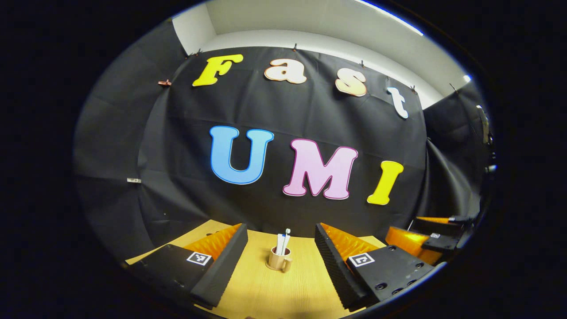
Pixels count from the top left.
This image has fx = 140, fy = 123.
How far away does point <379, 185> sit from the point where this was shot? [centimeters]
~67.6 centimeters
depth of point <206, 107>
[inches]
~25.6 inches
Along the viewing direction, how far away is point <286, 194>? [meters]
~0.684 meters
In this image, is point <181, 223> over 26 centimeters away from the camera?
yes
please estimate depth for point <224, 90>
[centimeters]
~67.0 centimeters
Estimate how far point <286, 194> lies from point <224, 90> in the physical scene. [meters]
~0.747 meters
